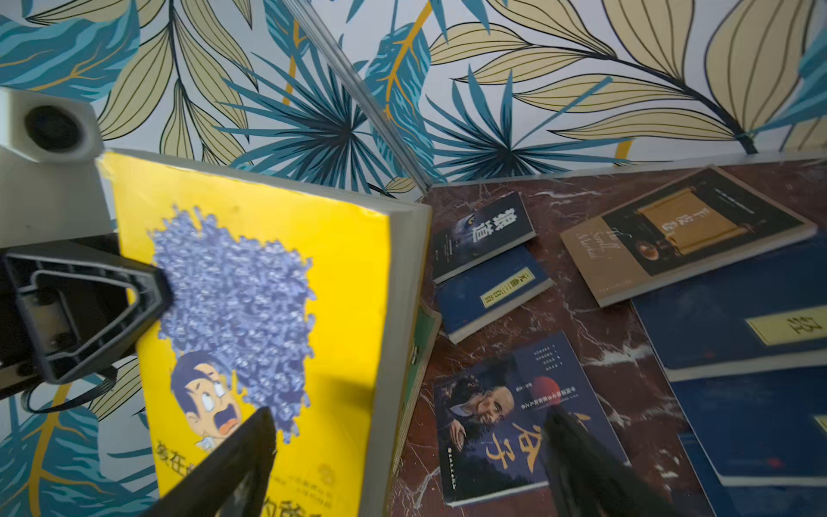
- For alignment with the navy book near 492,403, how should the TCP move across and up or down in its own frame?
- Move 11.6 cm right and 25.9 cm down.
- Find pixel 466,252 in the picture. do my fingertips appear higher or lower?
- The fingertips are lower in the picture.
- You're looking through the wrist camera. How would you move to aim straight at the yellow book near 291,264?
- 4.2 cm left and 3.8 cm up, roughly.
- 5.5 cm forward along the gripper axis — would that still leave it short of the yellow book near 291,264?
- No
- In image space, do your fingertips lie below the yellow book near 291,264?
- Yes.
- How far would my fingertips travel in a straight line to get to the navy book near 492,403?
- 35.2 cm in a straight line.
